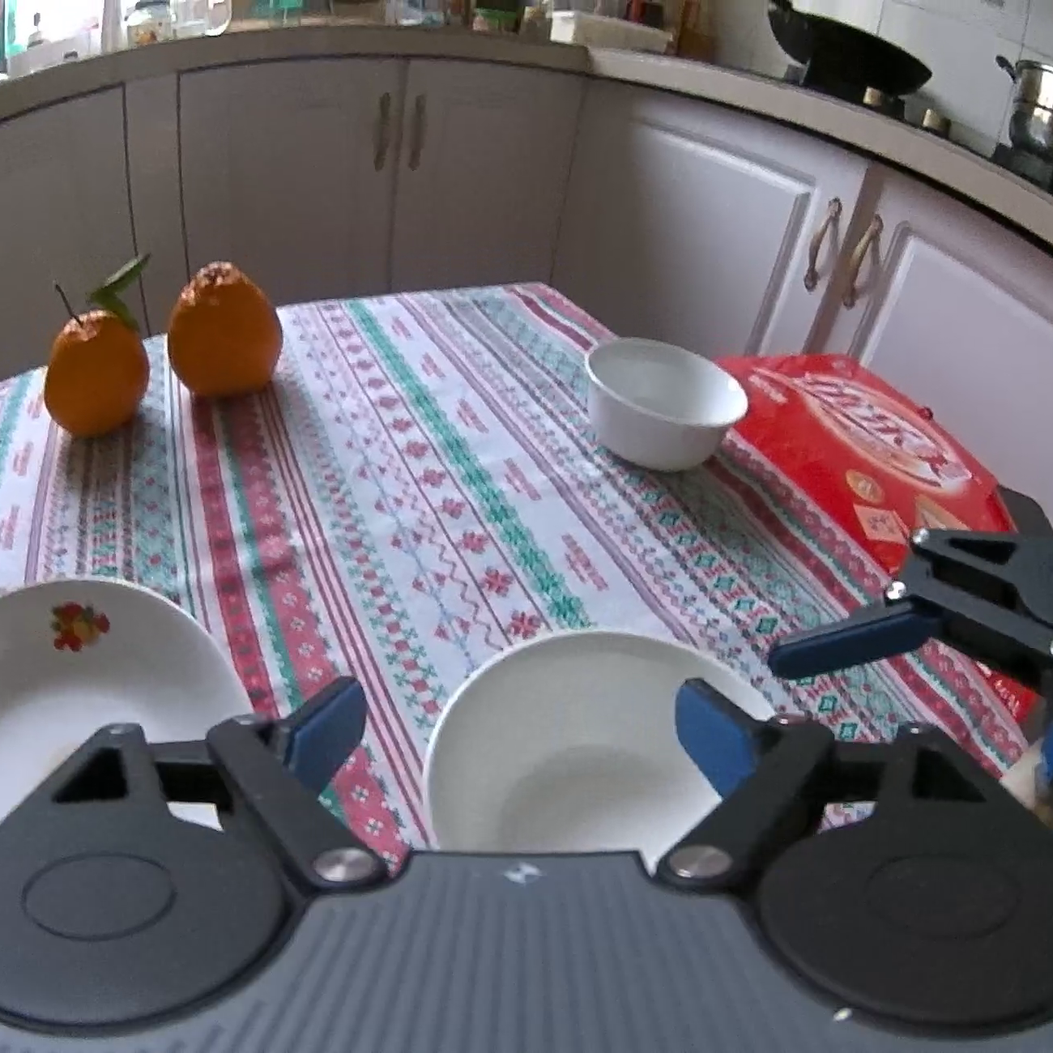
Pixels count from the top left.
distance from camera to the plain white bowl at (688, 403)? Tell me briefly.
Close to 0.404 m.
How wide is the plain white bowl at (688, 403) where the fingers would close on it? Tell me briefly.
Approximately 0.086 m.
